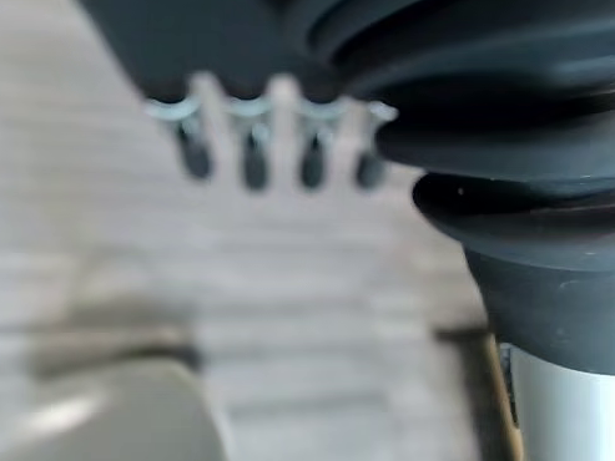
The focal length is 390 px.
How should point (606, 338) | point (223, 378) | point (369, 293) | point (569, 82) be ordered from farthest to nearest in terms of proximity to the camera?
point (369, 293)
point (223, 378)
point (606, 338)
point (569, 82)

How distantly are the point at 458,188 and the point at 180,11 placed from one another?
7.2 centimetres

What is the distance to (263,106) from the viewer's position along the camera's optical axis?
0.124 meters

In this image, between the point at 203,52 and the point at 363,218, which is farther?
the point at 363,218

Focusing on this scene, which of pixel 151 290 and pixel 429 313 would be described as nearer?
pixel 151 290

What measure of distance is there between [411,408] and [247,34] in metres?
0.582

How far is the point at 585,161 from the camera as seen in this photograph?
0.063 metres

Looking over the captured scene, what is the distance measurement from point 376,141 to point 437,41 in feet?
0.105

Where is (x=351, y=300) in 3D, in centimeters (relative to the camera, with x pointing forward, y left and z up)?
(58.3, -6.6, -10.7)

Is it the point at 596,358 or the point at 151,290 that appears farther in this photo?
the point at 151,290

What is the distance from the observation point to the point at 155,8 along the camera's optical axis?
0.273 feet

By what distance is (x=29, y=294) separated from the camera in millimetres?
444

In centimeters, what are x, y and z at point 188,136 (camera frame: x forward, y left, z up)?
(13.3, 4.0, 3.1)

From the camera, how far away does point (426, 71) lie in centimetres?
7.2

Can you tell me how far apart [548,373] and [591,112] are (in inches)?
2.75

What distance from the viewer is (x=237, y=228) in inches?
21.96

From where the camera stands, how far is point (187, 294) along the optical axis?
50.4 centimetres

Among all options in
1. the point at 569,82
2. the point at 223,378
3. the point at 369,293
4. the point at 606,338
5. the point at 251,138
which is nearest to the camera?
the point at 569,82

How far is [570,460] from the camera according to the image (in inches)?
4.28

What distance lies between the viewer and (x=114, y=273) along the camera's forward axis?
0.482 meters

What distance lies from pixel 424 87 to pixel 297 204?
52.9 centimetres

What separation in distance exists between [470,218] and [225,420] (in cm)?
46.9

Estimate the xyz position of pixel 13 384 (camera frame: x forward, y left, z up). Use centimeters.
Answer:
(40.8, 31.9, -16.7)
